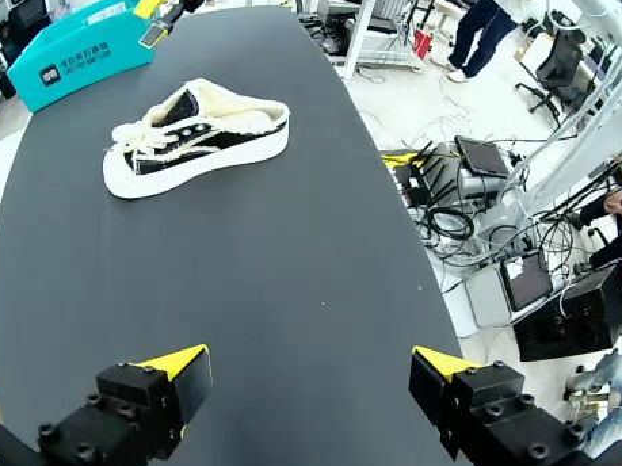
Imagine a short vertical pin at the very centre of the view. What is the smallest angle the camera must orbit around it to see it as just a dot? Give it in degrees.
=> 25°
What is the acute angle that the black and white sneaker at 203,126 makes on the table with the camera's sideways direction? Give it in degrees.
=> 23°
